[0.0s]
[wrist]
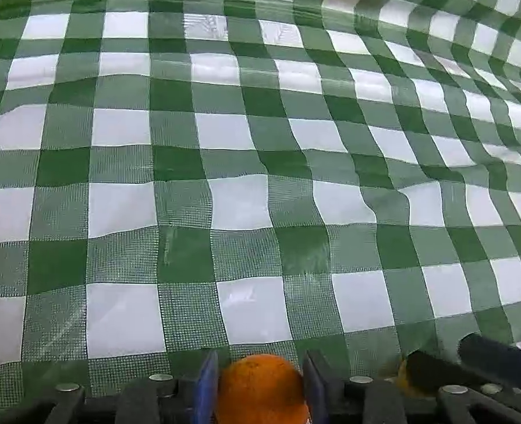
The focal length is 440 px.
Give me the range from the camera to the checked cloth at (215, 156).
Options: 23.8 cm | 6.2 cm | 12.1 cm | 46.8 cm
23.8 cm
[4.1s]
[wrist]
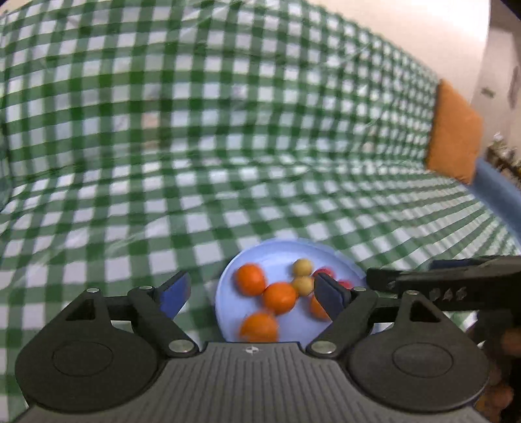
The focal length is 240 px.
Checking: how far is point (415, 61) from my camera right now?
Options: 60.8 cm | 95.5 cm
60.8 cm
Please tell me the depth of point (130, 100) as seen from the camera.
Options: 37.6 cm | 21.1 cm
37.6 cm
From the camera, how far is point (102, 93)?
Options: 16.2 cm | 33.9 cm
33.9 cm
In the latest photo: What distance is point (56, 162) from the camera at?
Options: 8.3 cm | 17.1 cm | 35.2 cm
35.2 cm
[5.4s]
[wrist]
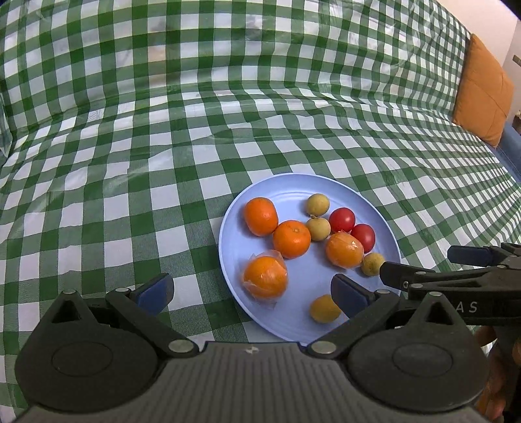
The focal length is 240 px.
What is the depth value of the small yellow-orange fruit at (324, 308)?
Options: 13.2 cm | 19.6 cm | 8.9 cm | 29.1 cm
19.6 cm
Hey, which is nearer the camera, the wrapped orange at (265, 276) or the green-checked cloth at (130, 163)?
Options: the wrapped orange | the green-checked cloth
the wrapped orange
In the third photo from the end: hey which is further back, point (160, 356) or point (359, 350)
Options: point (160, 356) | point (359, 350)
point (359, 350)
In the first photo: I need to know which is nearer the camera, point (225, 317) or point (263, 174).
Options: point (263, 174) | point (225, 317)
point (225, 317)
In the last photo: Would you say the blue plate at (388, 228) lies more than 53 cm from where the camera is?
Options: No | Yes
No
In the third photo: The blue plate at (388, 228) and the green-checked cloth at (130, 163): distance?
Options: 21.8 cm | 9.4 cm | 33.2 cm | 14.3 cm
33.2 cm
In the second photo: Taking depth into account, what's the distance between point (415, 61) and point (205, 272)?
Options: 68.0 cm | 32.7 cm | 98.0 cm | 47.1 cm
98.0 cm
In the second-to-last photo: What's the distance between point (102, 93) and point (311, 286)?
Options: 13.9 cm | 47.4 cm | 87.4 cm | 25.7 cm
47.4 cm
